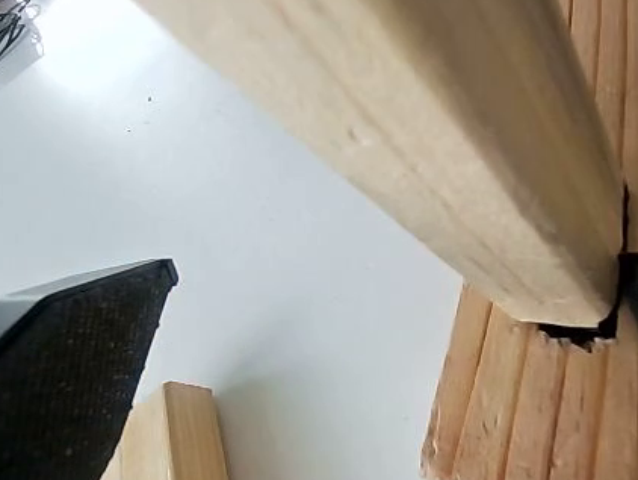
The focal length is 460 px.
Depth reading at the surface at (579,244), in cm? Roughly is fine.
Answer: 7
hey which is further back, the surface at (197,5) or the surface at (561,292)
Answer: surface at (561,292)
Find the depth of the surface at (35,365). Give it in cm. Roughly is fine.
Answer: 7
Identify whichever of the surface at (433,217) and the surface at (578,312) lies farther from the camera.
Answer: surface at (578,312)
